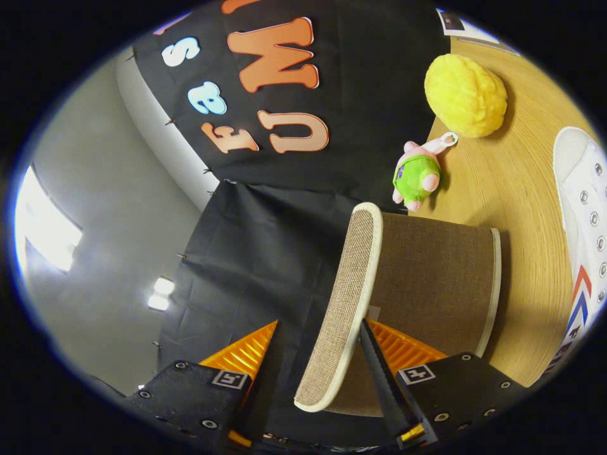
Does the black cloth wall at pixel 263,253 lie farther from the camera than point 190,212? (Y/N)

N

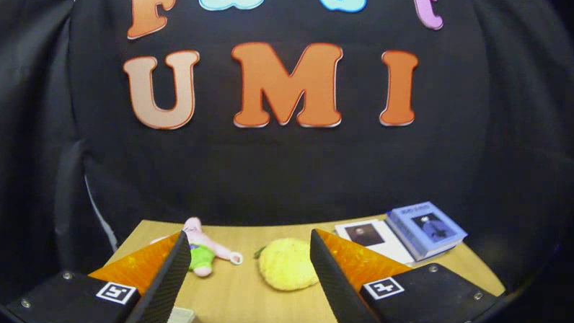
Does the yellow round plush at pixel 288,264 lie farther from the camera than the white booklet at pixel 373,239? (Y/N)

N

